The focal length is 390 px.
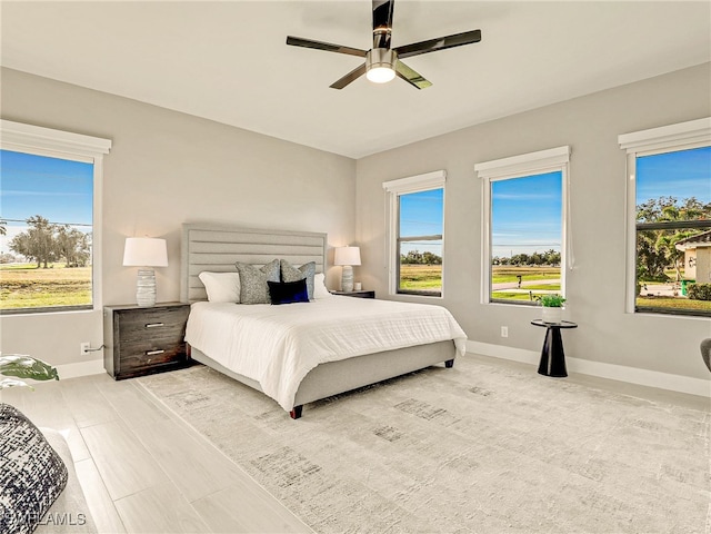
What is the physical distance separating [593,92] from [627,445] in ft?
10.5

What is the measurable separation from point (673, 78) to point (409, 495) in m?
3.99

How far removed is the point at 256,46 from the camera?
3021 mm

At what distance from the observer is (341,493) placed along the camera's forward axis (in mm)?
1896

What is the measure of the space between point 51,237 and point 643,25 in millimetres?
5219

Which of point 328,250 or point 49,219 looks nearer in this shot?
point 49,219

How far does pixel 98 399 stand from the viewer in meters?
3.09

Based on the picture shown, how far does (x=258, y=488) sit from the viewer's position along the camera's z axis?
1921 mm

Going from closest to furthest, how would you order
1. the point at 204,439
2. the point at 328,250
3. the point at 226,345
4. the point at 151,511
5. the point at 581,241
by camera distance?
the point at 151,511, the point at 204,439, the point at 226,345, the point at 581,241, the point at 328,250

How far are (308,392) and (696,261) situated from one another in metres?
3.52

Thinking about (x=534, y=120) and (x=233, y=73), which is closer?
(x=233, y=73)

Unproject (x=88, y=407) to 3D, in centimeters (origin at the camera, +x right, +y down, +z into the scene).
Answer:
(-202, 106, 293)

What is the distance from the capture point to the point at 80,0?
2531 mm

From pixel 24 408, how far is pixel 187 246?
6.58 feet

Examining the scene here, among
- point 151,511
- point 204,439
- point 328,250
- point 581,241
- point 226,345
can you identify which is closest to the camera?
point 151,511

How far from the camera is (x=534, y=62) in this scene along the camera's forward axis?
3258 millimetres

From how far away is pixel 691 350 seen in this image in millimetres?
3293

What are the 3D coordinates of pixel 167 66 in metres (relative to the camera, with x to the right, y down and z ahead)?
(-1.62, -1.72, 3.34)

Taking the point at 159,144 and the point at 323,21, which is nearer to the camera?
the point at 323,21

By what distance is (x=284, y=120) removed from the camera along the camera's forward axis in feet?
15.1

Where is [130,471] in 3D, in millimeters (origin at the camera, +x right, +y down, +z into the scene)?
(-1198, 1085, 2066)

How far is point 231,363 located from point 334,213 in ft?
10.9

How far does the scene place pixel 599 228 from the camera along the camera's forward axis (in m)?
3.78
